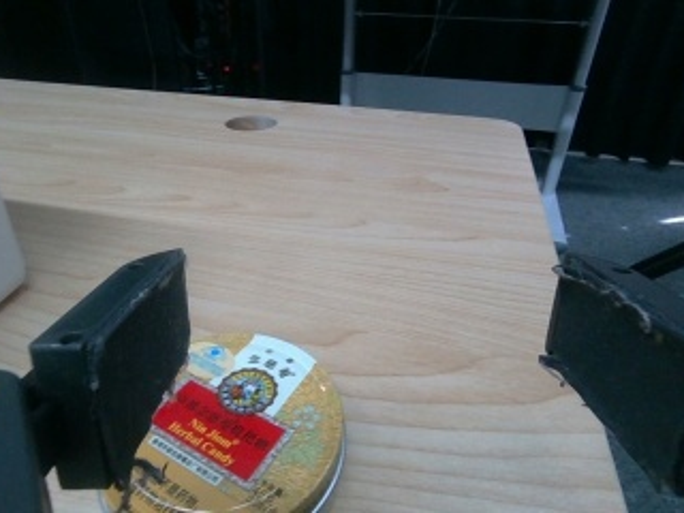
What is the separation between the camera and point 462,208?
30.3 centimetres

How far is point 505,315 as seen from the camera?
0.702 feet

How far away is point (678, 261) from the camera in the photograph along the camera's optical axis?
1.05 m

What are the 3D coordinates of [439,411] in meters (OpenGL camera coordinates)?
(0.035, -0.055, -0.168)

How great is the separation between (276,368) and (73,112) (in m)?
0.43

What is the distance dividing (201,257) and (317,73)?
5.491ft

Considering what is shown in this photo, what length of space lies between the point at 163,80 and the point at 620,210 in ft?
5.44

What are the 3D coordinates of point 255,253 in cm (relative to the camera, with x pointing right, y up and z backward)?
(-4.7, 0.2, -24.9)

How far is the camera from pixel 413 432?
0.522 feet

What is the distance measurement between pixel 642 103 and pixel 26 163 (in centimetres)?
193.8

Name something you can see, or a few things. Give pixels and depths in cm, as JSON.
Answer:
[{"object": "tin", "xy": [234, 434], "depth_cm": 12.8}]

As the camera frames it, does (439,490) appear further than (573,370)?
Yes

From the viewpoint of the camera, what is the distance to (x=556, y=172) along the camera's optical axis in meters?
1.41

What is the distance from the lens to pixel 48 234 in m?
0.26

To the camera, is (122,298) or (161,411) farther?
(161,411)

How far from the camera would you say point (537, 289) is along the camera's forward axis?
0.23 metres

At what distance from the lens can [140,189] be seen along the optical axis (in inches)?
12.28

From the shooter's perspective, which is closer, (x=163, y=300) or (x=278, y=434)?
(x=163, y=300)
